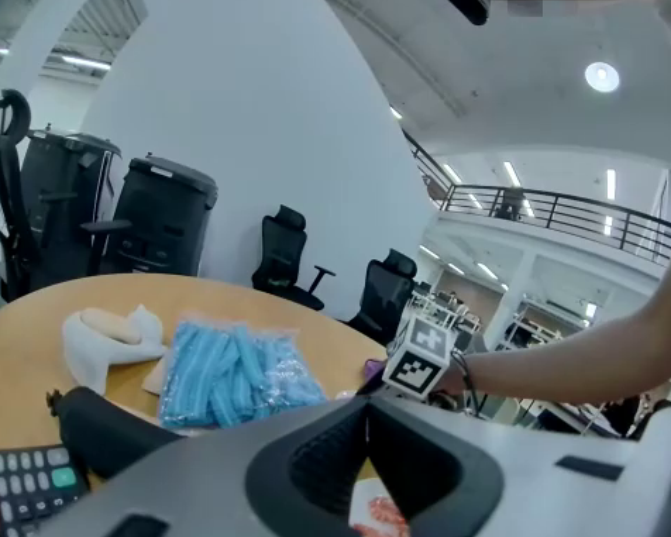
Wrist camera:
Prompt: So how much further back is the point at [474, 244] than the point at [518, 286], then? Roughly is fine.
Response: 5 ft

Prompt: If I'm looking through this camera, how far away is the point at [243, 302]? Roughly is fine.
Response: 2 ft

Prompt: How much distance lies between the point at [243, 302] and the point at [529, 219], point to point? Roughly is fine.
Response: 16 ft

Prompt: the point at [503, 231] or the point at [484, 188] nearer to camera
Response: the point at [503, 231]

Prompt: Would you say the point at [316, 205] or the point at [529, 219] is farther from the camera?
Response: the point at [529, 219]

